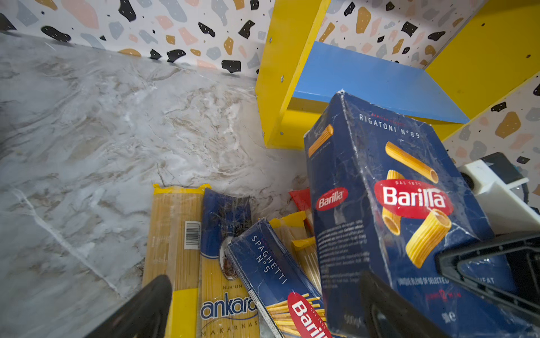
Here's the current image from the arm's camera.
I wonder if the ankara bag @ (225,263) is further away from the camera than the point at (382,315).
Yes.
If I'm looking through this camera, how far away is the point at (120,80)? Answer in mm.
416 mm.
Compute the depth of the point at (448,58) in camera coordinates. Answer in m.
0.51 m.
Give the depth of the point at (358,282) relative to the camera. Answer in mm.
139 mm.
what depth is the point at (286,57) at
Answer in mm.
324 mm.
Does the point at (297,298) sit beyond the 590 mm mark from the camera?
No.
